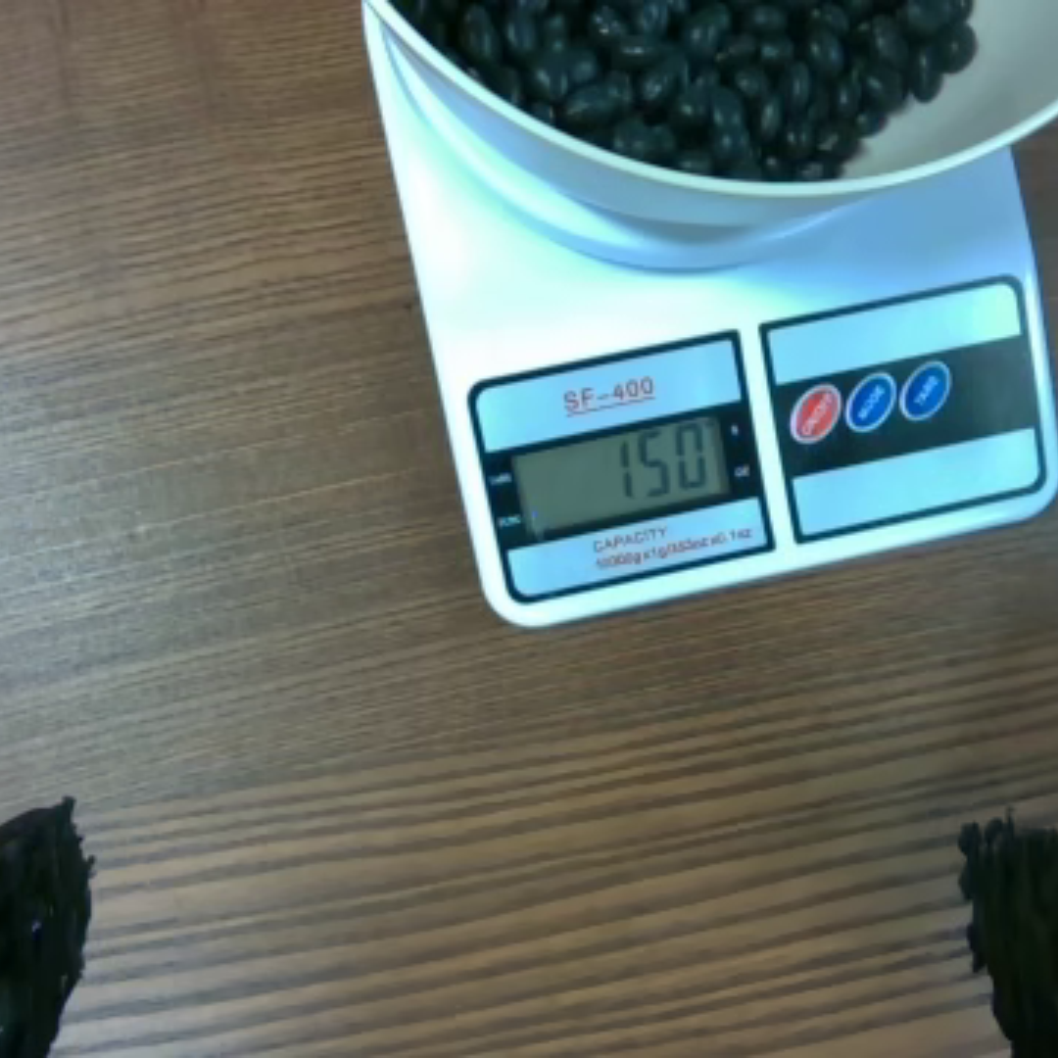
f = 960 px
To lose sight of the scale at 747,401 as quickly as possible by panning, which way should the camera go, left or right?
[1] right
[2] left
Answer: 2
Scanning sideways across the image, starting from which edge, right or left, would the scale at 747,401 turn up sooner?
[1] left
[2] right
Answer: 2
